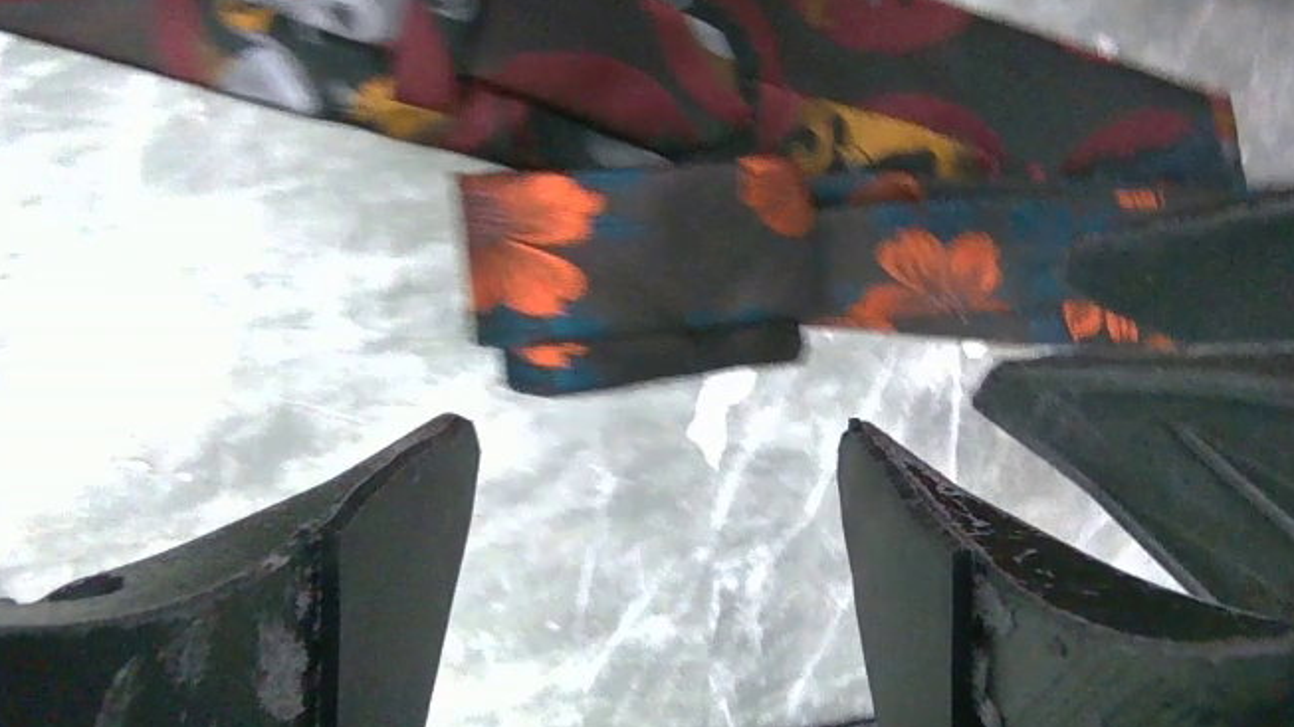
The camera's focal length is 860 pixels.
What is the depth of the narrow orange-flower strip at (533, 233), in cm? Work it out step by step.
Real size ≈ 3.1 cm
Edge pixels: (533, 173), (533, 315)
Size in pixels = 315 - 173 = 142 px
Distance from the camera = focal length · real size / size in pixels = 860 · 3.1 / 142 = 18.8 cm
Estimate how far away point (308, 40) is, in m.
0.19
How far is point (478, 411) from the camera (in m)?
0.23
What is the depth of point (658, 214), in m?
0.19
